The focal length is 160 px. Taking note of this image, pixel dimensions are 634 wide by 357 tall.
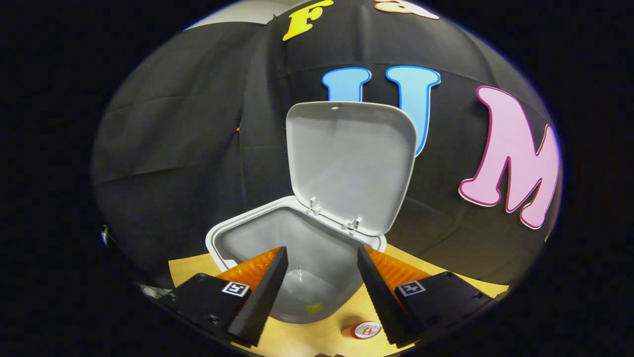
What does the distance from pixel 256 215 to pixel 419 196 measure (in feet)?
1.285

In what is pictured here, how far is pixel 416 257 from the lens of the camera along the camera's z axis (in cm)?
42.5

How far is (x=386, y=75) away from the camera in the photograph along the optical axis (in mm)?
272

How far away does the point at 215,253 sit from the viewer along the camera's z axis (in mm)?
155

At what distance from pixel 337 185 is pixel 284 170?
21.33 inches

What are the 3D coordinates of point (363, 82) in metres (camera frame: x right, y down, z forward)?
(0.116, -0.300, 0.320)

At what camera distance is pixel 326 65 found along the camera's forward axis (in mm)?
365

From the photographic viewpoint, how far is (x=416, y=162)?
1.078 ft

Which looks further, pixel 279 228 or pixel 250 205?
pixel 250 205

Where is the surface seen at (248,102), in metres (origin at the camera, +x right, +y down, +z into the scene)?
(-0.338, -0.433, 0.596)

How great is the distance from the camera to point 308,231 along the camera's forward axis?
32.1 cm

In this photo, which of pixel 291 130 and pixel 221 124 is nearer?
pixel 291 130

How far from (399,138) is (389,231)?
44.3 cm

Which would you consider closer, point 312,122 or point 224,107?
point 312,122

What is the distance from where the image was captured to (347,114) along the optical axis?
18.1 centimetres

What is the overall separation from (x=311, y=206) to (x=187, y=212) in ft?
2.879

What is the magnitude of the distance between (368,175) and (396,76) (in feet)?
1.006

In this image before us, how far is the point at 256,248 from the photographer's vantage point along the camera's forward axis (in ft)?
0.890

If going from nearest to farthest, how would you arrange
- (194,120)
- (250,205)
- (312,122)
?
(312,122) → (194,120) → (250,205)

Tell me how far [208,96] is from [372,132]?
2.074 feet

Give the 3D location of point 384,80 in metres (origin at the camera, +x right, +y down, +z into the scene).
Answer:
(0.160, -0.288, 0.284)

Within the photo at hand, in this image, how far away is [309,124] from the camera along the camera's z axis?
230mm

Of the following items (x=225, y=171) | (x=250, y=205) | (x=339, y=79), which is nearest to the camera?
(x=339, y=79)
